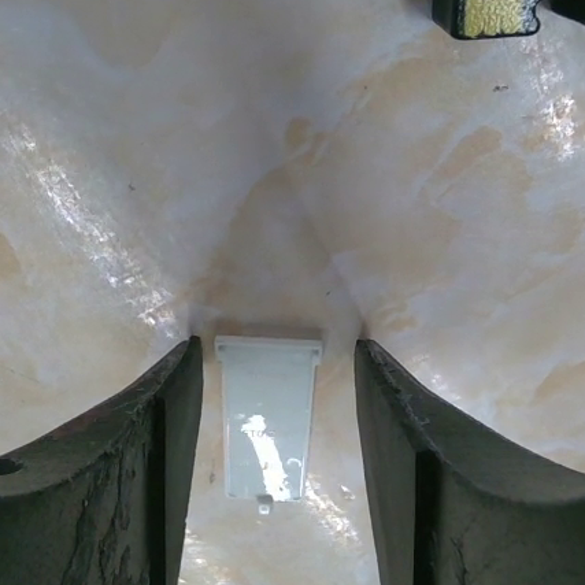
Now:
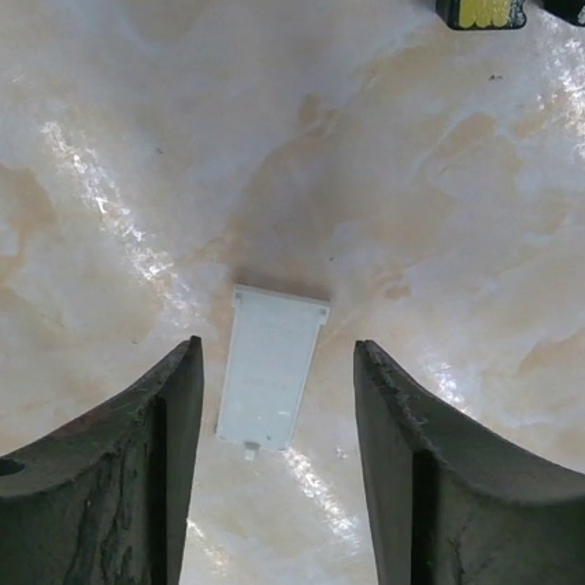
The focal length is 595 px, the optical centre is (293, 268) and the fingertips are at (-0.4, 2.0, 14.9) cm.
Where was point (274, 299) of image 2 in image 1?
[261, 346]
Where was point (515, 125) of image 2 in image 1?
[523, 139]
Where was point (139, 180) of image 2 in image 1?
[110, 220]
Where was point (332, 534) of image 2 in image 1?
[342, 577]
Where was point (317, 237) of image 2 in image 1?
[311, 271]
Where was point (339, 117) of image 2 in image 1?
[329, 139]
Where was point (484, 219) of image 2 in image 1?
[492, 242]
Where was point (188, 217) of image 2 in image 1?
[168, 257]
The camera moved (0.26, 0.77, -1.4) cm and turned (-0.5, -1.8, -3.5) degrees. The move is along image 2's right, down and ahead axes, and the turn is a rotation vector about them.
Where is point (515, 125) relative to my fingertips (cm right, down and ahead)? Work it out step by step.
Same point in image 1: (523, 139)
Lens distortion: small
Without the rotation = (523, 139) rotated by (0.5, 1.8, 3.5) degrees = (553, 147)
Parallax in x = 553 - 515 = 38 px
Pixels from centre = 553 - 293 = 260 px
Depth = (focal length * move right - pixels from centre * move ahead) / parallax = (595 * 0.26 - 260 * (-1.4)) / 38 = (154.7 - (-364)) / 38 = 518.7 / 38 = 13.7 cm
Right of the camera = (x - centre x) * depth / focal length = (515 - 293) * 13.7 / 595 = 5.1 cm
Down from the camera = (y - centre y) * depth / focal length = (125 - 268) * 13.7 / 595 = -3.3 cm
From the fingertips = (right, down, depth) - fingertips = (5.1, -3.3, 13.7) - (-0.4, 2.0, 14.9) = (5.5, -5.3, -1.2) cm
Would closing now pinch that exact spot? no
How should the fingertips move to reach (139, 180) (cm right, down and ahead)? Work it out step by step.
Same point in image 1: (110, 220)
Lens distortion: small
Without the rotation = (110, 220) rotated by (0.5, 1.8, 3.5) degrees = (134, 205)
Parallax in y = 205 - 180 = 25 px
Pixels from centre = 205 - 268 = -63 px
Depth = (focal length * move down - pixels from centre * move ahead) / parallax = (595 * 0.77 - (-63) * (-1.4)) / 25 = (458.15 - 88.2) / 25 = 369.95 / 25 = 14.8 cm
Right of the camera = (x - centre x) * depth / focal length = (139 - 293) * 14.8 / 595 = -3.8 cm
Down from the camera = (y - centre y) * depth / focal length = (180 - 268) * 14.8 / 595 = -2.2 cm
From the fingertips = (right, down, depth) - fingertips = (-3.8, -2.2, 14.8) - (-0.4, 2.0, 14.9) = (-3.4, -4.2, -0.1) cm
Would closing now pinch that exact spot? no
